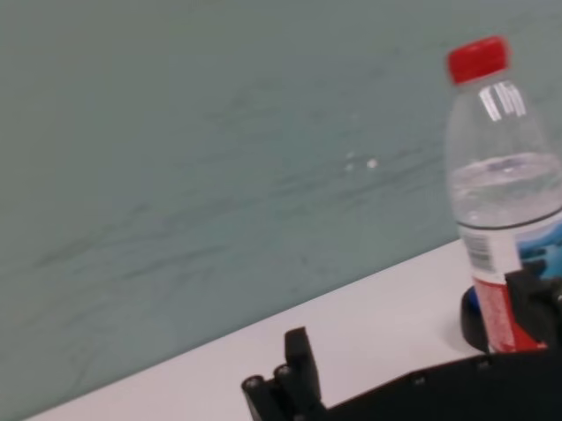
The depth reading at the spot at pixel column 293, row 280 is 0.593 m.
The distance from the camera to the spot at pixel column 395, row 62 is 0.581 m.
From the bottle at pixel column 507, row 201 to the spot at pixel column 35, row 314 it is 0.450 m.
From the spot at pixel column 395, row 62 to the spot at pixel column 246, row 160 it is 0.195 m.
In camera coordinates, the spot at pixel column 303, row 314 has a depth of 0.566 m.
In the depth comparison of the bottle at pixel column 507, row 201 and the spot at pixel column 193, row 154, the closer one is the bottle at pixel column 507, row 201.
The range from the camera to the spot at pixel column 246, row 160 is 0.558 m.
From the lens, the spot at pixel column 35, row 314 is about 0.531 m away.
